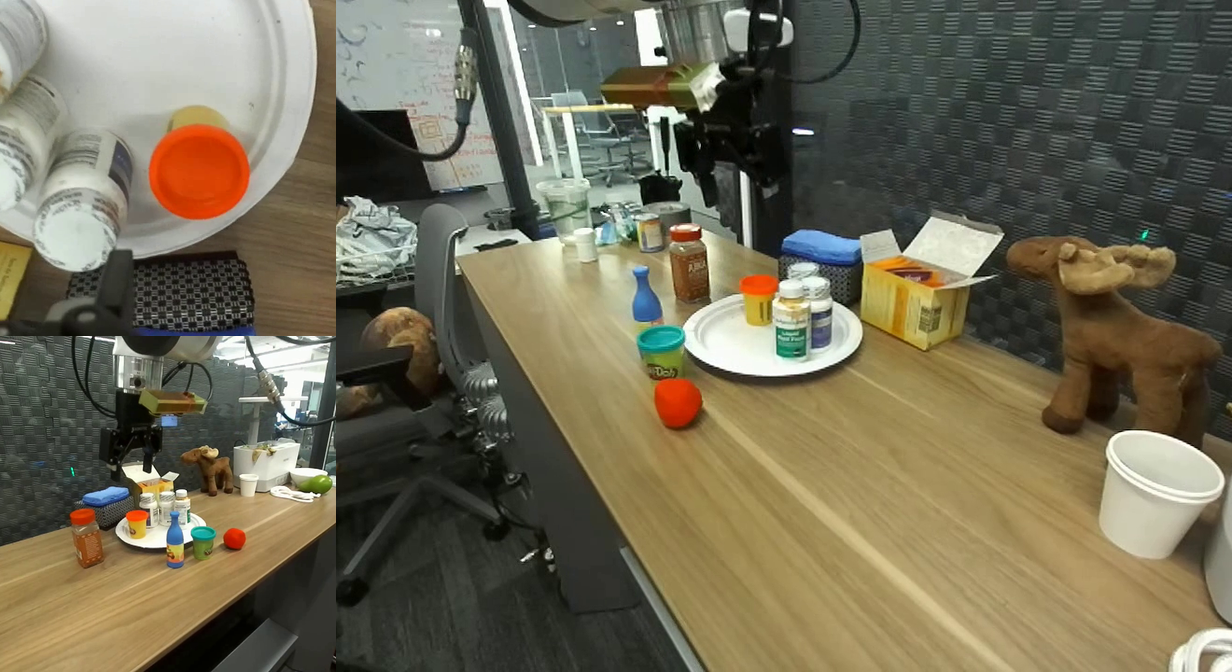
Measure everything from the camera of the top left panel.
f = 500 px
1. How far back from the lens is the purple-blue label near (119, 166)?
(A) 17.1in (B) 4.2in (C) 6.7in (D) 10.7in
D
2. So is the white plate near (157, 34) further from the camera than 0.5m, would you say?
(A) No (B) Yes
A
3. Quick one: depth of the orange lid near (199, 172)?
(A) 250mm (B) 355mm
A
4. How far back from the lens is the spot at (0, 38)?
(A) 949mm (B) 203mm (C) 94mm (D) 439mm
B
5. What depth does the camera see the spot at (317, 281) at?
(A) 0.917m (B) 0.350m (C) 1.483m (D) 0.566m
B
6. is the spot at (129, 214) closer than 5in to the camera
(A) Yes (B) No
B
